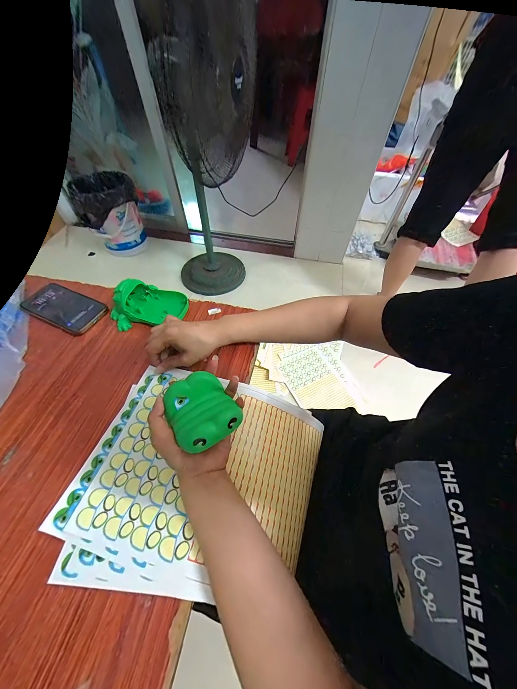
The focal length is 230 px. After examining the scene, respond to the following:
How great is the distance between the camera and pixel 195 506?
0.24m

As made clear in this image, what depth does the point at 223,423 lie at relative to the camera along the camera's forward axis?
0.25m

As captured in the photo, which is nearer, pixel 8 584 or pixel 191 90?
pixel 8 584

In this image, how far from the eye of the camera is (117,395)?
34.9 cm

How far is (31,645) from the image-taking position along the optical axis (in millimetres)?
209

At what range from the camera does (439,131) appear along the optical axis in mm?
1035

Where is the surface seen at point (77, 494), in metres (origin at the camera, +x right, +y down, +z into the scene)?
(-0.217, 0.180, 0.275)

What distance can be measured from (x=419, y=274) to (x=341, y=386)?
964 millimetres

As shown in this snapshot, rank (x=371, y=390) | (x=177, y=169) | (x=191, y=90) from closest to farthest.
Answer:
(x=191, y=90) < (x=371, y=390) < (x=177, y=169)

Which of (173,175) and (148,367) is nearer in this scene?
(148,367)

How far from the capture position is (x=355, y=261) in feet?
4.77

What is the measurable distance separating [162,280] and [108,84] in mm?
898

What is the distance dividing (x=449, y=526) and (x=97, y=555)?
342 millimetres

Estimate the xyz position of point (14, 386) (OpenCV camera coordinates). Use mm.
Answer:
(-388, 66, 363)

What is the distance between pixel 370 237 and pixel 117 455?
180.0 cm

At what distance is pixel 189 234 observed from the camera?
1.65 m

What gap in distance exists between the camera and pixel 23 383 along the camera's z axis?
36.4cm

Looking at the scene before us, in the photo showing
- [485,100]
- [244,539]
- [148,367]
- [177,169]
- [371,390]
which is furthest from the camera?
[177,169]

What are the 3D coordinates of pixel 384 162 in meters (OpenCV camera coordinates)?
(0.893, -1.297, 1.623)

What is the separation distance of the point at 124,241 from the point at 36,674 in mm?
1591

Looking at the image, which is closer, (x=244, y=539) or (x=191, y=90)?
(x=244, y=539)

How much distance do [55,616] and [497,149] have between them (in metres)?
1.26

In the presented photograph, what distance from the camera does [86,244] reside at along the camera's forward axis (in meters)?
1.54
